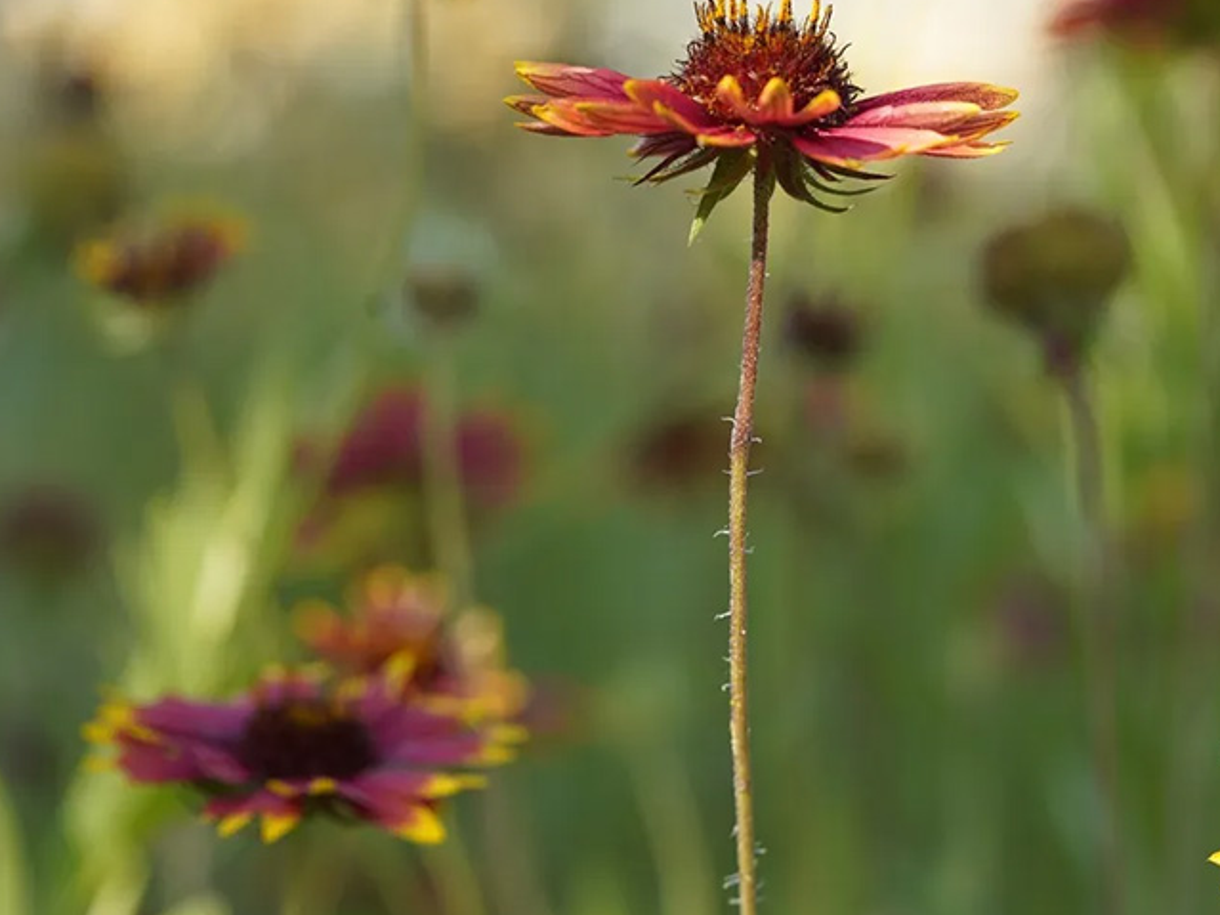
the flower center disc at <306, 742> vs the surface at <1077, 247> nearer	The flower center disc at <306, 742>
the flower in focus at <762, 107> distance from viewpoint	10.7 inches
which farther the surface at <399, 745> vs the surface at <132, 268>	The surface at <132, 268>
